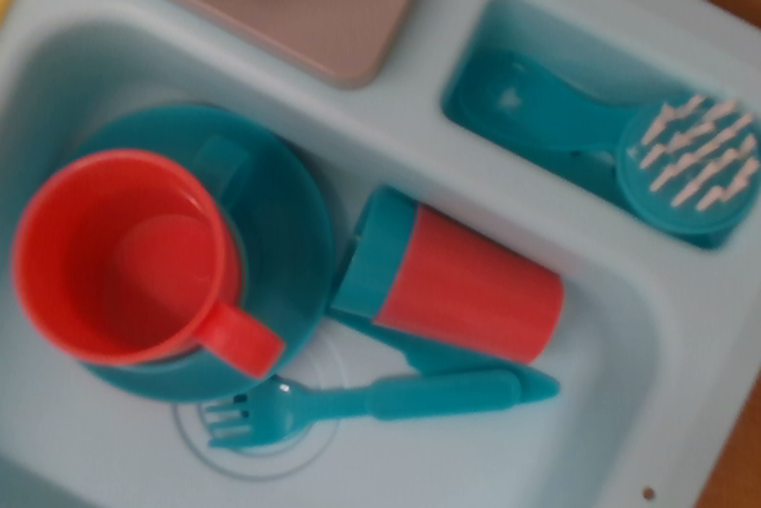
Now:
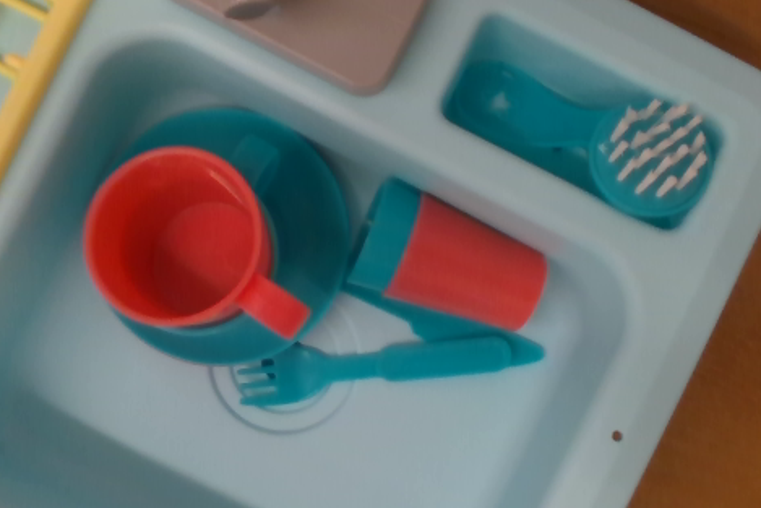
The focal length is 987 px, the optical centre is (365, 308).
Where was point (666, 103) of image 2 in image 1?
[709, 99]
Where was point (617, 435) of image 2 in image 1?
[649, 493]
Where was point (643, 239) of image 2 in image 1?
[680, 260]
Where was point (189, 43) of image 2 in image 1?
[140, 26]
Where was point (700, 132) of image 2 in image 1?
[749, 133]
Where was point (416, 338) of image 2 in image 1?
[411, 371]
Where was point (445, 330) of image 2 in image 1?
[445, 361]
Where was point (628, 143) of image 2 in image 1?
[664, 147]
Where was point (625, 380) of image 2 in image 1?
[659, 427]
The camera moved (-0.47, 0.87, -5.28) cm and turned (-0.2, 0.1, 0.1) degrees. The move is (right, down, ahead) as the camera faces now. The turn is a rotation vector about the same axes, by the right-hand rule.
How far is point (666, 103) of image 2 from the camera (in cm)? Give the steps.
In image 1: (709, 99)
Lens distortion: small
Corrected for the turn = (709, 99) rotated by (0.2, -0.1, -0.1) degrees = (707, 95)
Disparity in x = 707 - 666 = 41 px
Pixels from centre = 707 - 365 = 342 px
Depth = (focal length × move right - pixels from centre × move ahead) / disparity = (987 × (-0.47) - 342 × (-5.28)) / 41 = (-463.89 - (-1805.76)) / 41 = 1341.87 / 41 = 32.7 cm
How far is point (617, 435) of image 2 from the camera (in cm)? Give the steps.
In image 1: (649, 493)
Lens distortion: small
Corrected for the turn = (649, 493) rotated by (0.2, -0.1, -0.1) degrees = (647, 489)
Disparity in y = 489 - 435 = 54 px
Pixels from centre = 489 - 308 = 181 px
Depth = (focal length × move down - pixels from centre × move ahead) / disparity = (987 × 0.87 - 181 × (-5.28)) / 54 = (858.69 - (-955.68)) / 54 = 1814.37 / 54 = 33.6 cm
